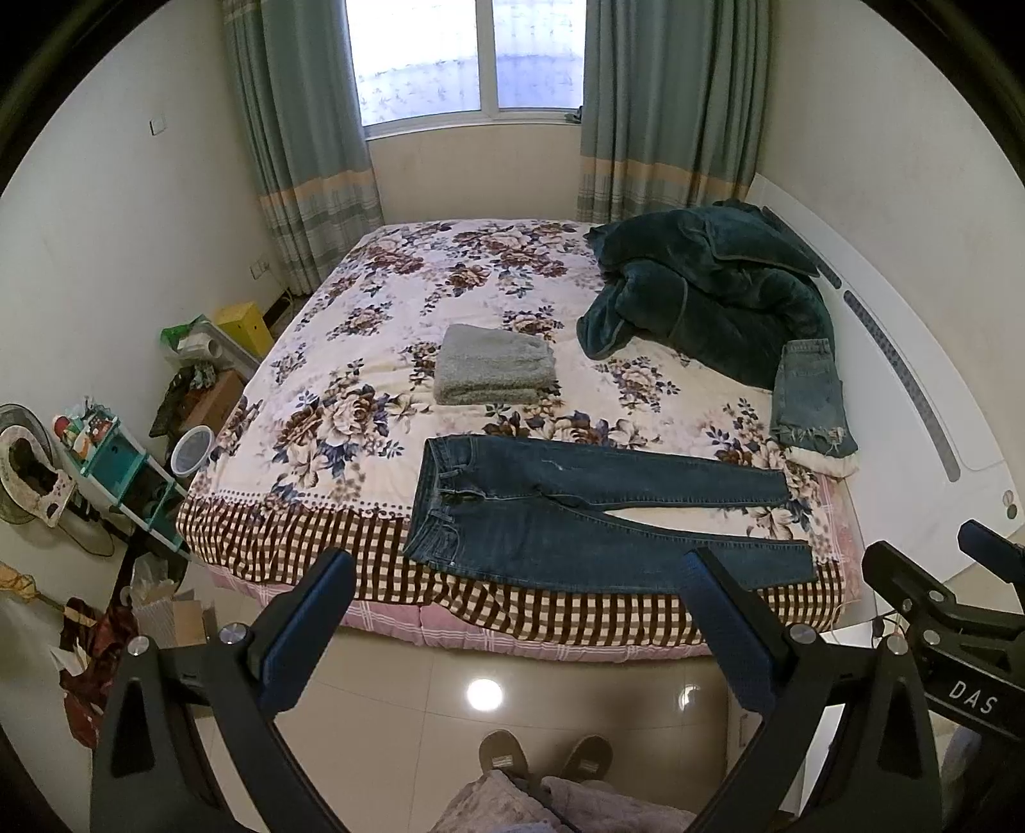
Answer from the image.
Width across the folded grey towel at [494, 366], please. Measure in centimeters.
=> 29.9 cm
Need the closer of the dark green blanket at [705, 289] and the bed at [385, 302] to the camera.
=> the dark green blanket
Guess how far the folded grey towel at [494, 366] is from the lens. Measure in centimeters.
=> 95.1 cm
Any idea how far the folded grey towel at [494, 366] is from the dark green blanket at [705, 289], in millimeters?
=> 667 mm
